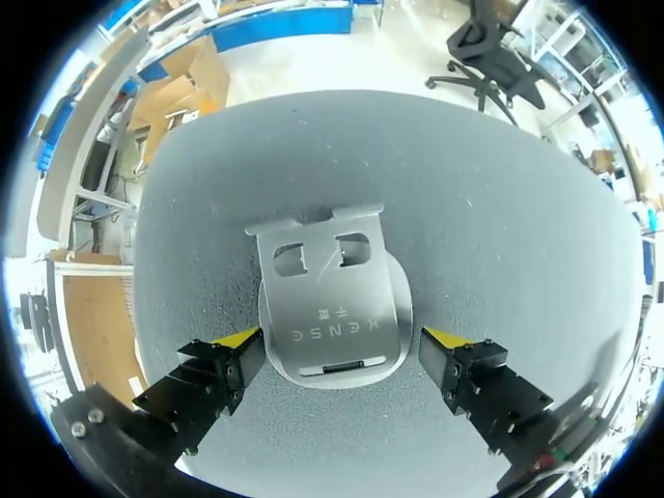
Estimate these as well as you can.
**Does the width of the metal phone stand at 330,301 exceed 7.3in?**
No

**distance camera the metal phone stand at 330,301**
Approximately 10cm

